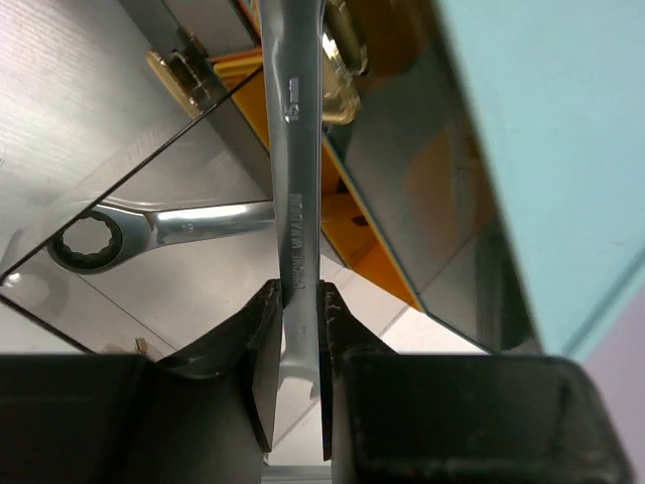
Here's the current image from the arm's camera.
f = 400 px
(1) For this image, is the camera closer to pixel column 478, row 315 or not, when compared with pixel column 221, row 337? True or false?
Solution: False.
(2) Where along the depth axis is pixel column 488, row 131, counting from the camera?
Solution: The distance from the camera to pixel column 488, row 131 is 0.098 m.
(3) How far does pixel column 371, row 188 lie from the point of view of this shot?
Solution: Pixel column 371, row 188 appears at a camera distance of 0.165 m.
(4) Is pixel column 479, row 99 nearer to the camera than pixel column 223, row 201, or the other way round?
Solution: Depth-wise, of pixel column 223, row 201 and pixel column 479, row 99, the nearer is pixel column 479, row 99.
(5) How much distance lies between pixel column 223, row 201 and pixel column 478, row 315, point to point?
Solution: The direct distance between pixel column 223, row 201 and pixel column 478, row 315 works out to 0.209 m.
(6) How much distance lies between pixel column 488, row 131 and pixel column 479, row 99, point to point?
Solution: A straight line from pixel column 488, row 131 to pixel column 479, row 99 would be 0.009 m long.
